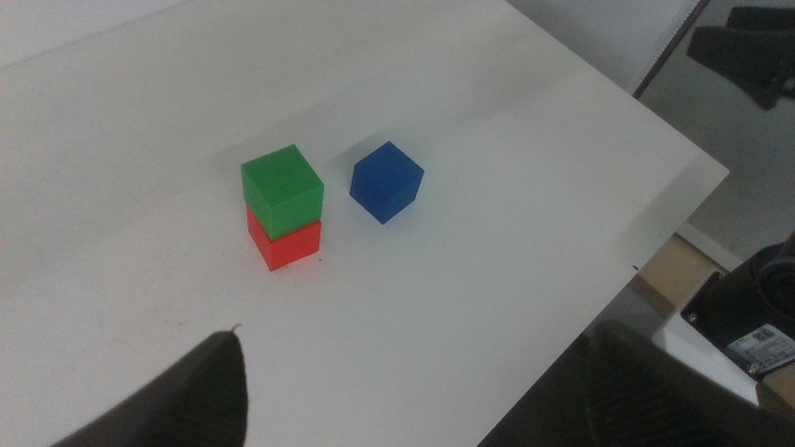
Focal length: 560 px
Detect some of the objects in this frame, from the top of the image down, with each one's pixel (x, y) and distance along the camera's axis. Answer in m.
1. blue cube: [386, 180]; 0.532 m
2. green cube: [283, 193]; 0.444 m
3. red cube: [297, 245]; 0.507 m

